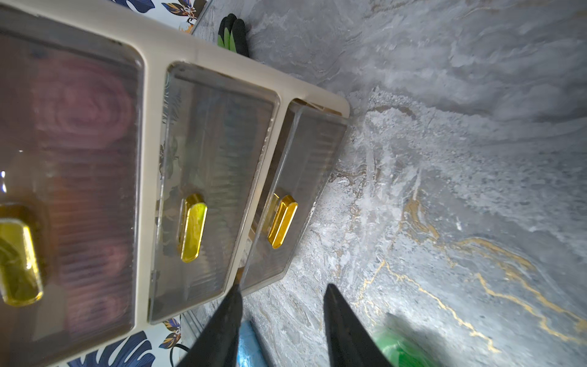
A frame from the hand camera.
1. Estimate the extra distance from the camera to the surface at (143, 196) compared with the surface at (88, 142). Answer in a sentence.
The depth of the surface at (143, 196) exceeds that of the surface at (88, 142) by 20 mm.
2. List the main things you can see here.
A drawer unit with gold handles, a marbled surface, black gripper fingers, a green object, a blue object
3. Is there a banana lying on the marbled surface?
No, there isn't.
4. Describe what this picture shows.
A small white drawer unit with see-through fronts and gold handles sits on a grey marbled surface with gold veins, with two black gripper fingers at the bottom edge.
5. What depth does the camera see the point @ (301, 190) at? Answer in a sentence.
The z-distance from the camera to the point @ (301, 190) is 186 mm.
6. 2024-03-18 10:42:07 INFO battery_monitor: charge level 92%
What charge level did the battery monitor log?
The battery monitor logged a charge level of 92%.
